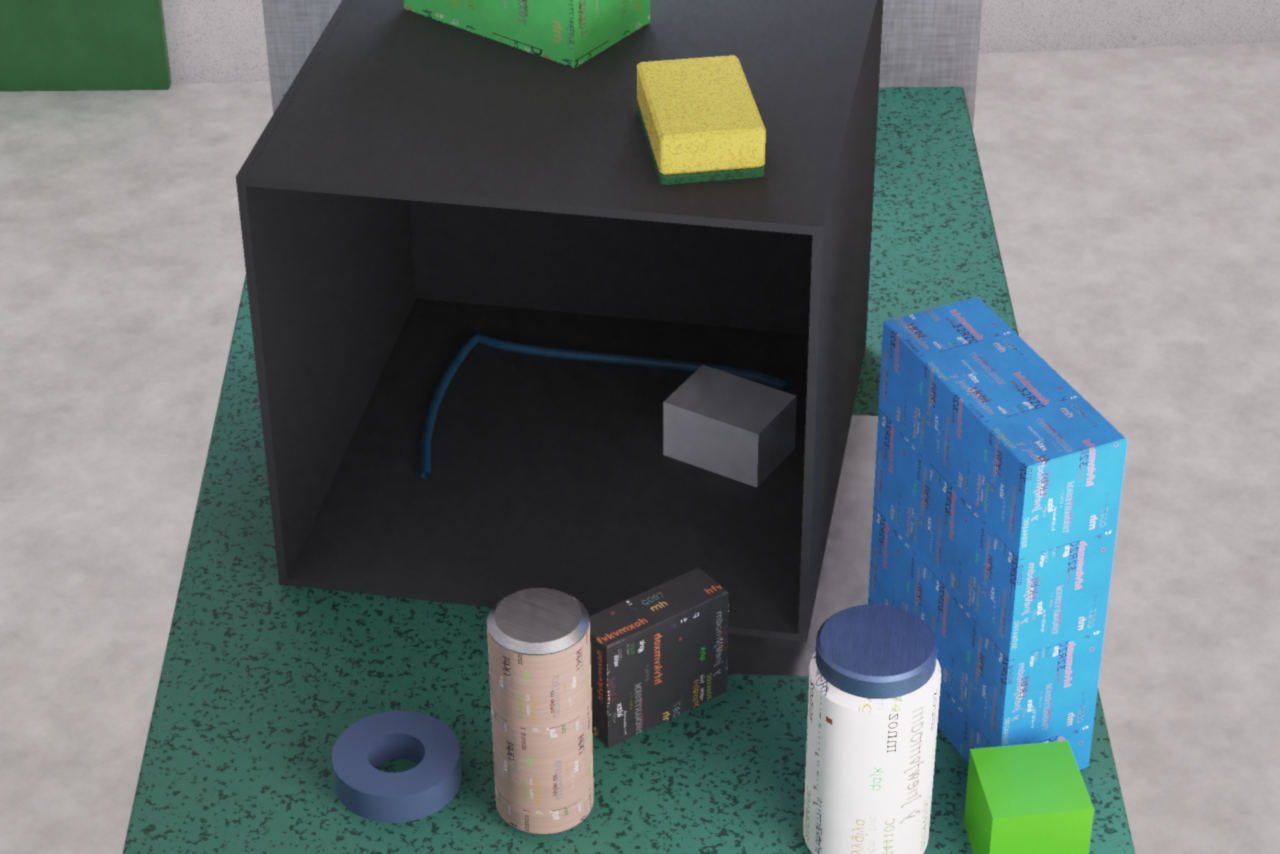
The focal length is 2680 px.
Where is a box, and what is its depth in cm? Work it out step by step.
Location: (995, 525)
Endpoints: (985, 747), (1008, 326)
Span in pixels = √((1008 - 985)² + (747 - 326)²) = 422 px
True span ≈ 22.9 cm
Depth = focal length × true span / span in pixels = 2680 × 22.9 / 422 = 145.4 cm
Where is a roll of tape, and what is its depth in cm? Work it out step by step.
Location: (398, 788)
Endpoints: (333, 770), (460, 762)
Span in pixels = √((460 - 333)² + (770 - 762)²) = 127 px
True span ≈ 6.9 cm
Depth = focal length × true span / span in pixels = 2680 × 6.9 / 127 = 145.6 cm
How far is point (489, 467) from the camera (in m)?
1.71
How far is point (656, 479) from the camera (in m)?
1.69
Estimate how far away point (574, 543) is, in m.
1.64
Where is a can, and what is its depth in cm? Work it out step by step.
Location: (541, 710)
Endpoints: (491, 712), (591, 710)
Span in pixels = √((591 - 491)² + (712 - 710)²) = 100 px
True span ≈ 5.2 cm
Depth = focal length × true span / span in pixels = 2680 × 5.2 / 100 = 139.4 cm
